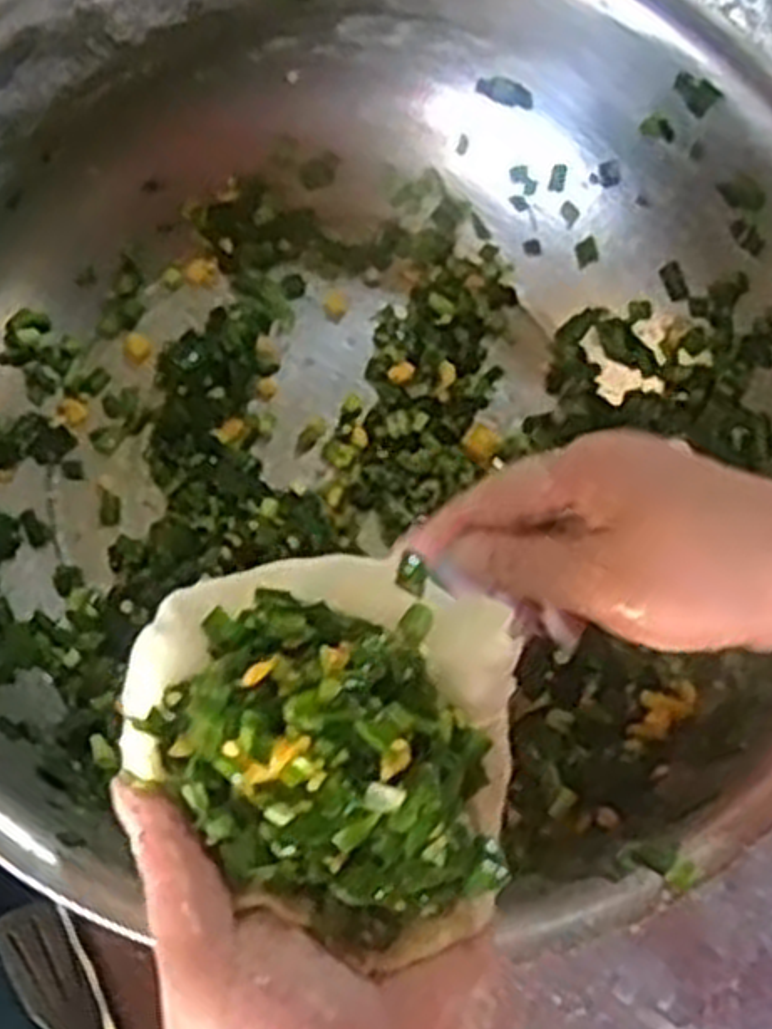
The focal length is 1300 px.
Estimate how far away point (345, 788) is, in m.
0.32
